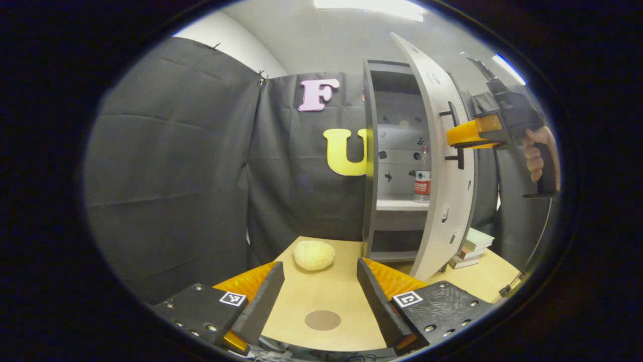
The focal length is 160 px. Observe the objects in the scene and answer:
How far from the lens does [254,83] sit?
3.369ft

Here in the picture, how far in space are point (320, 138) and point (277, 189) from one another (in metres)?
0.457

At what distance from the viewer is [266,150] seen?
100.3 centimetres

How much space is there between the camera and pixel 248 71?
935 millimetres

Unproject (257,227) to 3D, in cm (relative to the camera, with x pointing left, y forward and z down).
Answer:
(44.0, 102.0, 34.4)

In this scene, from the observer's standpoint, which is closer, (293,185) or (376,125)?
(376,125)

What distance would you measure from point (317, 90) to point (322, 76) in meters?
0.201

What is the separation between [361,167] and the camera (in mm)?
876

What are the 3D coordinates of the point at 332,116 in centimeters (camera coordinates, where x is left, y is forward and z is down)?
(-7.7, 96.8, -50.0)

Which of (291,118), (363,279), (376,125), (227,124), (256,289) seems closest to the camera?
(256,289)

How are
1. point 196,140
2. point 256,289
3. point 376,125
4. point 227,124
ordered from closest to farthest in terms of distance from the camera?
point 256,289 < point 376,125 < point 196,140 < point 227,124

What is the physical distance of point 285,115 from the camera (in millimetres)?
1016

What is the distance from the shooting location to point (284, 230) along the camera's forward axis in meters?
0.997

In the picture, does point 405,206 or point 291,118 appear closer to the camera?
point 405,206

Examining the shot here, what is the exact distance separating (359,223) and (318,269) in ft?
1.380

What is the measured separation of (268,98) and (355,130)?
0.746 metres

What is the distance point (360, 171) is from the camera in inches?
34.52

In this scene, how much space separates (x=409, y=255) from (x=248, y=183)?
1.019 meters

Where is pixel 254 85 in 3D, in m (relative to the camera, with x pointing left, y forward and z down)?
(0.554, 1.026, -0.929)

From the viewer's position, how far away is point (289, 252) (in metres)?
0.753

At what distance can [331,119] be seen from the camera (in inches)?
37.98

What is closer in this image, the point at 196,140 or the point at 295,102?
the point at 196,140

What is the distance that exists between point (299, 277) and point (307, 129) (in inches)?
36.85
